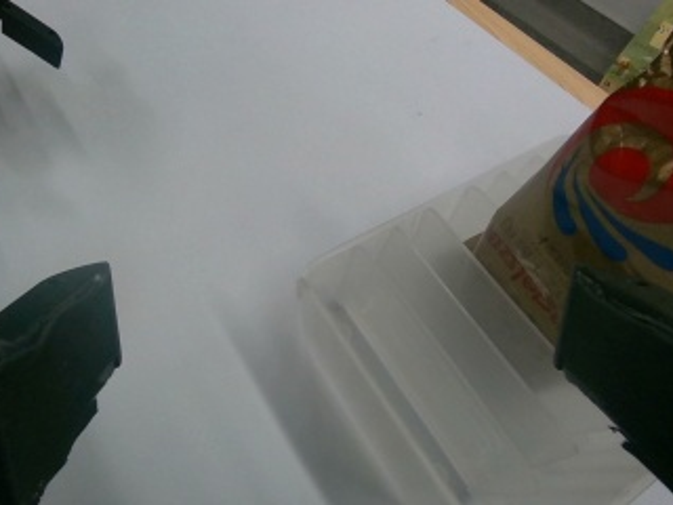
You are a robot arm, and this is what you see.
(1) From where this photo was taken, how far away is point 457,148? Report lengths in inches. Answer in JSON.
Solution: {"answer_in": 13.9}
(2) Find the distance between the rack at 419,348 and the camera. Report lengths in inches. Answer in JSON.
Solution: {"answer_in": 10.6}
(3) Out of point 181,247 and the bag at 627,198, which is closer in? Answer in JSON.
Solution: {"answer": "bag at 627,198"}
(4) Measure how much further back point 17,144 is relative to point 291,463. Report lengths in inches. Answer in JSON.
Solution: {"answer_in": 3.1}
